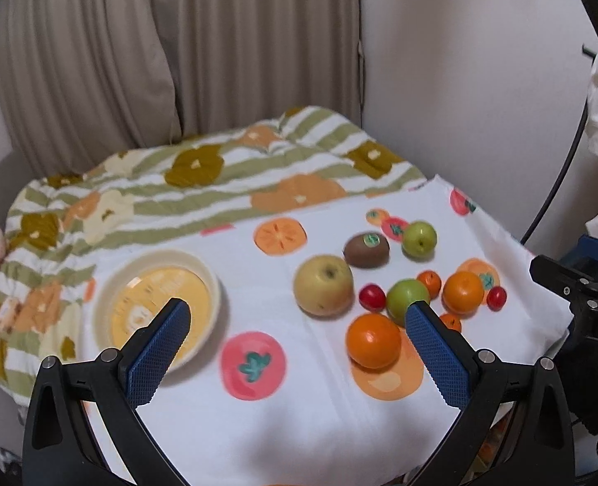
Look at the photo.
Quick one: depth of the surface at <289, 391>, in metres?
0.236 meters
Would the surface at <486, 317> be farther from the viewpoint than the surface at <347, 104>? True or false?
False
If I'm looking through this camera, how far away is the surface at <501, 266>, in metres?
0.308 meters
Estimate the camera's range to the surface at <190, 113>. In metres, please.
1.061 meters
Estimate the camera's range to the surface at <211, 382>. In metres, please.
0.241 meters
